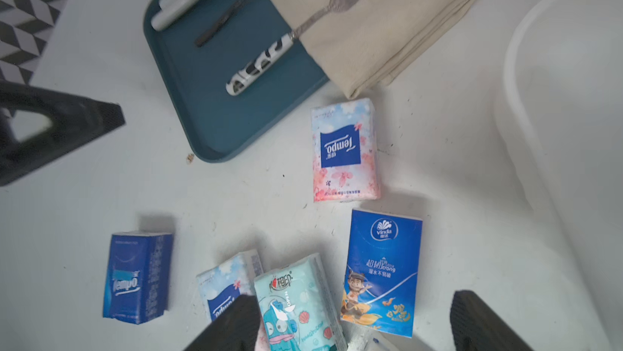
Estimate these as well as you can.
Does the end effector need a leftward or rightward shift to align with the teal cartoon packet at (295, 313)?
left
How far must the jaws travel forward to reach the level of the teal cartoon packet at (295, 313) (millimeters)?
58 mm
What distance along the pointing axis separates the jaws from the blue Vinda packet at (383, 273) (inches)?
2.6 in
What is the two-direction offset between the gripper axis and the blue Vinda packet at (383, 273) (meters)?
0.031 m to the right, 0.064 m down
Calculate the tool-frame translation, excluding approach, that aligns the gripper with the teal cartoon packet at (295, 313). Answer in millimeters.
33 mm to the left, 96 mm down
